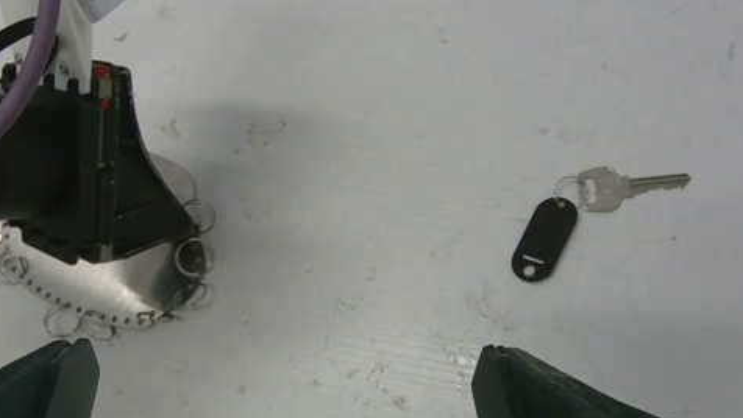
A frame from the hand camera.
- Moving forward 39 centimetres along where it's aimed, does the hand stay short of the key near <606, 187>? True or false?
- False.
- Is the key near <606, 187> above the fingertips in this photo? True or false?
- True.
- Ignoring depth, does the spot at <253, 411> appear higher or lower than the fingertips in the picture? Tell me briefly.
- The spot at <253, 411> is lower in the picture.
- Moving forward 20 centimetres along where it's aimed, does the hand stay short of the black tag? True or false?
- False.
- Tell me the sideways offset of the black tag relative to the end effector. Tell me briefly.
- 13.6 centimetres to the right to line up with the black tag.
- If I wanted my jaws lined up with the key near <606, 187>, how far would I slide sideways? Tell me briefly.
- Just about 16.5 centimetres to the right.
